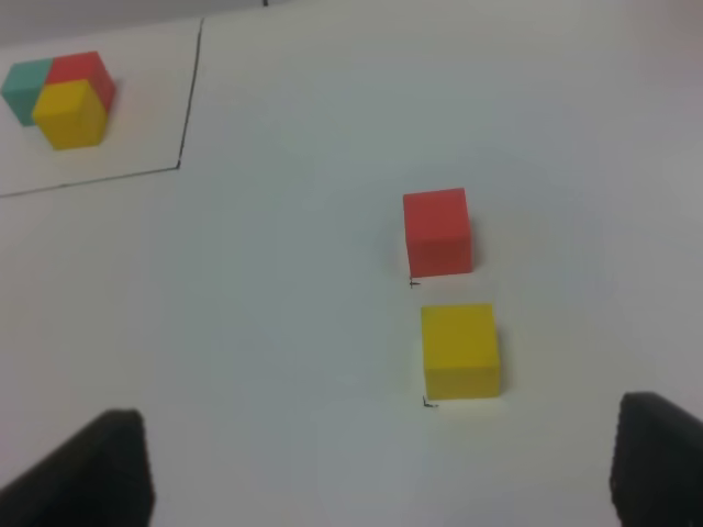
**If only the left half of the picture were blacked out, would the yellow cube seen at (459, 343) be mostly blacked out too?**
No

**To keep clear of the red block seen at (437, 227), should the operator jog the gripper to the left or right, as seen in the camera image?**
Left

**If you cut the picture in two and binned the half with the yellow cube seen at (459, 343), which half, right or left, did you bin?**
Right

